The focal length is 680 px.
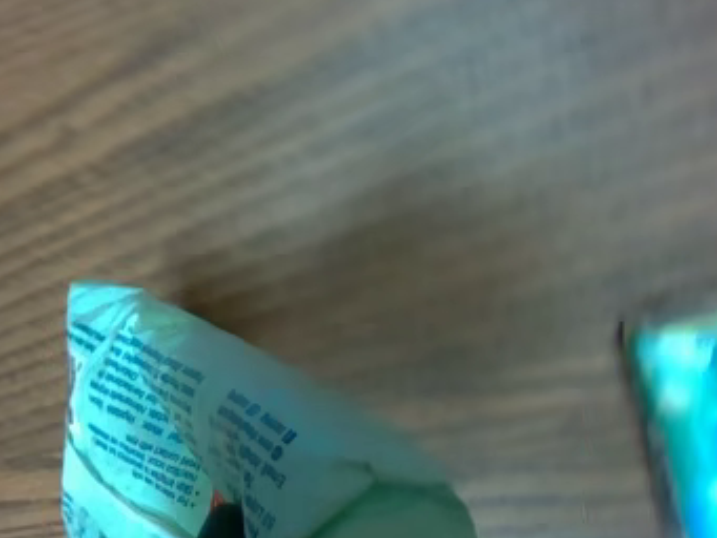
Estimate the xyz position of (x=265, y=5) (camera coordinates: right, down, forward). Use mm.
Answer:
(-27, -76, 197)

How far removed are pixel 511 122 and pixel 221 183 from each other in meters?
0.085

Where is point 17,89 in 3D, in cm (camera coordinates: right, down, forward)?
(-10.8, -5.7, 20.9)

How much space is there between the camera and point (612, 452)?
0.642ft

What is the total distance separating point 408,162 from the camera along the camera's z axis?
196 mm

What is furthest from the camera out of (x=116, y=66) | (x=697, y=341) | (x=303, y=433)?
(x=116, y=66)

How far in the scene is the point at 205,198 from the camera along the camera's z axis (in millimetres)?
204

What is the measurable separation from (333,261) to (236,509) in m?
0.118

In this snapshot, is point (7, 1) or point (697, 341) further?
point (7, 1)

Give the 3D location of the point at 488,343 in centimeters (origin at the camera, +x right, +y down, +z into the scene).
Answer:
(3.7, 2.1, 19.7)

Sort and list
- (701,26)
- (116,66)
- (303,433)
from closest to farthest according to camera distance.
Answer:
1. (303,433)
2. (701,26)
3. (116,66)

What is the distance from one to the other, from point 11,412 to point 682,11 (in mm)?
233

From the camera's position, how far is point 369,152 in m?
0.197

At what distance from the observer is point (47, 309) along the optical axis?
0.701 ft

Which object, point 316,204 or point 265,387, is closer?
point 265,387

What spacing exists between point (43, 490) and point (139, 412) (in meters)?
0.136

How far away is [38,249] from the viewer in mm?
213

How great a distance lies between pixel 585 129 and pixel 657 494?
0.104 m

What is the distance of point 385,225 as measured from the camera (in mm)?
198

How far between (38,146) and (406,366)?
0.439ft

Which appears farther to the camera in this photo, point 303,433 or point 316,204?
point 316,204

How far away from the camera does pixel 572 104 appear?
0.621 feet

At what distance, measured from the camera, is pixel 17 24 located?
0.680 feet
